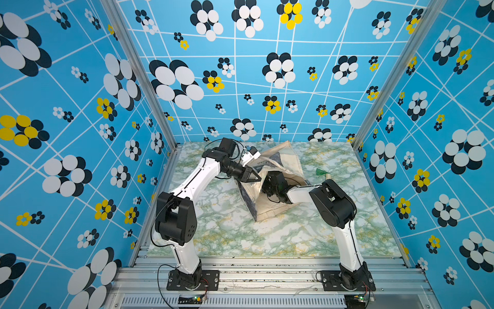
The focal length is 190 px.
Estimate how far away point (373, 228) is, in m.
0.887
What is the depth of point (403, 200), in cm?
86.8
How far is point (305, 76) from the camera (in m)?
0.928
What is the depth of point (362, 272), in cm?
64.7
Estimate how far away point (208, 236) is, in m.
0.871
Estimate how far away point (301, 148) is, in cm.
121.2
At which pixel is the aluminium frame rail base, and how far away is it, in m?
(245, 282), 0.763 m
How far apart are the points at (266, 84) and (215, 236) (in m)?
0.779
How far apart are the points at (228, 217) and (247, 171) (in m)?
0.322
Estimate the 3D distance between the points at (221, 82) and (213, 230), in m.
0.723
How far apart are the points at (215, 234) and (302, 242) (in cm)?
39.6
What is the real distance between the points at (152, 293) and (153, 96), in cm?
88.2
